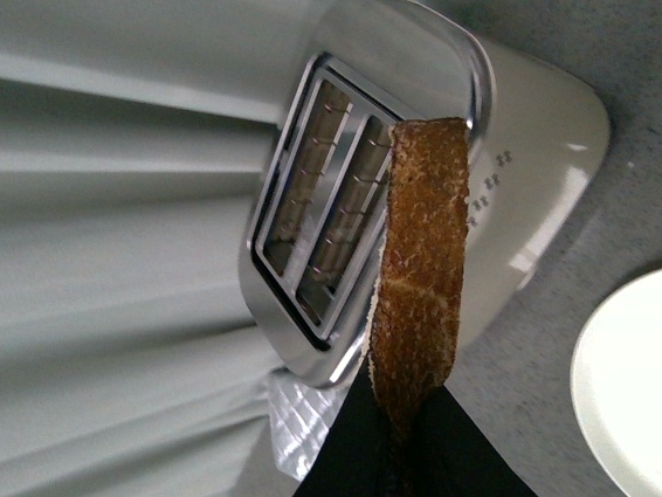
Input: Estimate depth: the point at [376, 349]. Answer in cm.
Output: 8.2 centimetres
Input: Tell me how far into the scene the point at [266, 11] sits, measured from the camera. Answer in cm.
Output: 37.7 centimetres
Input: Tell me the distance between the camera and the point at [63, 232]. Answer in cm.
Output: 35.7 centimetres
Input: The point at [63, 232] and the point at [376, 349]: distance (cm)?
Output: 34.9 centimetres
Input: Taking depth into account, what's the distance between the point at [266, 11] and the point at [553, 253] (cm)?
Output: 30.2 centimetres
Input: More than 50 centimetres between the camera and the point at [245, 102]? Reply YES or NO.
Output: NO
